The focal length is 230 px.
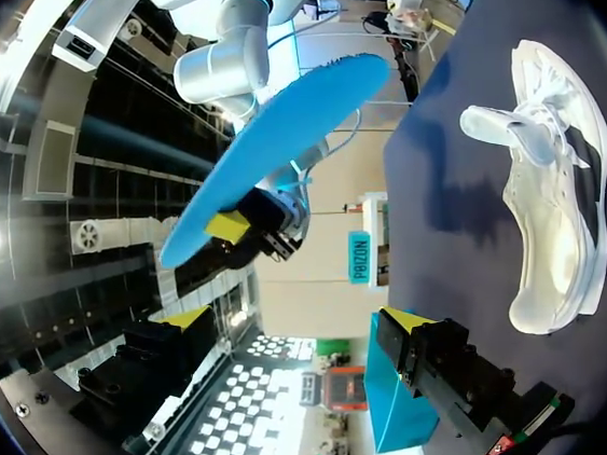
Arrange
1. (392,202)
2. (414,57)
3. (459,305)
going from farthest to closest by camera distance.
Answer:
(414,57), (392,202), (459,305)

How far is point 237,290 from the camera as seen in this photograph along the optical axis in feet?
23.035

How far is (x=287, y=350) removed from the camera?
238.71 inches

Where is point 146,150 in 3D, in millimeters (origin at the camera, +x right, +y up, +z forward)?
(-3428, 1680, 3906)

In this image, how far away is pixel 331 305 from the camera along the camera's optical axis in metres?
2.522

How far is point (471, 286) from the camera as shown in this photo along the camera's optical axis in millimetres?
337

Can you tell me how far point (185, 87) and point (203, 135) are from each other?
20.304 ft

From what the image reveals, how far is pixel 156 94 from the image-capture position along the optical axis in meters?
3.900

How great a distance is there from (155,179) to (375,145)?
15.742 ft

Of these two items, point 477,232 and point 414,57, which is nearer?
point 477,232

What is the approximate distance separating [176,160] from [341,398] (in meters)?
5.945

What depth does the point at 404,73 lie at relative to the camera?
187.8 centimetres

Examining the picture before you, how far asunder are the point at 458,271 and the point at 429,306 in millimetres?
185

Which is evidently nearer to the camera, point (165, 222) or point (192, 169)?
point (165, 222)

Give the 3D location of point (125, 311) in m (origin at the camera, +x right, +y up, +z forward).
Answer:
(-3.671, -1.762, 3.428)

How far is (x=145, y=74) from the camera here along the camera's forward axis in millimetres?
3429

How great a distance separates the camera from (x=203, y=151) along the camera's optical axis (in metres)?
5.394

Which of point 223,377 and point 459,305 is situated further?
point 223,377

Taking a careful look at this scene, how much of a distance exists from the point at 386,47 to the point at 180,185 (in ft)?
17.792

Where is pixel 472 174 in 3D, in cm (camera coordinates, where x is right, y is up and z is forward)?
(31.3, 9.6, 32.7)

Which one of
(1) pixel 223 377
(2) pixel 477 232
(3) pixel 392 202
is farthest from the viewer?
(1) pixel 223 377

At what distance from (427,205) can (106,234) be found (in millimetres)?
4771

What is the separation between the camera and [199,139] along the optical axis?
533.8 centimetres
